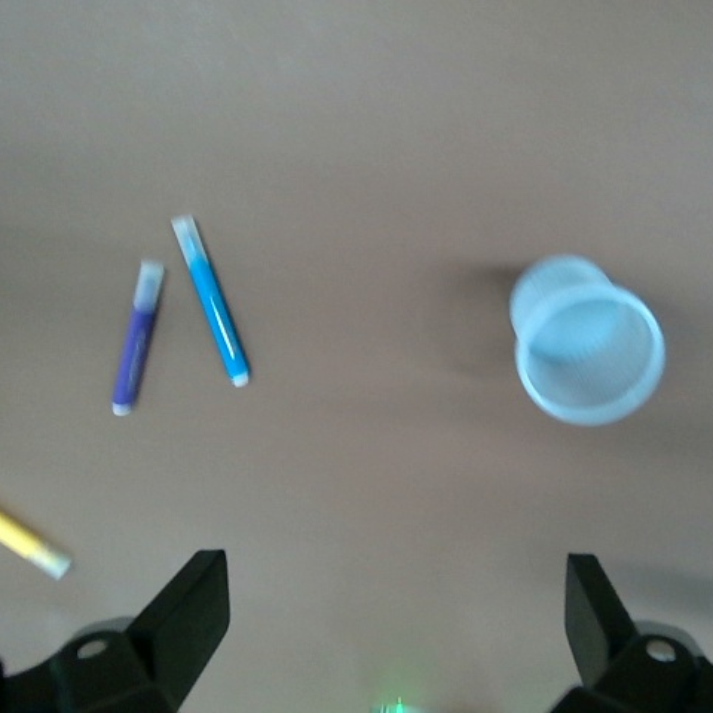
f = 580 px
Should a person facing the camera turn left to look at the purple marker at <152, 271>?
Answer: no
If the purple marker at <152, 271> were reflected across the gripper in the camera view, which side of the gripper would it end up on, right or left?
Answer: right
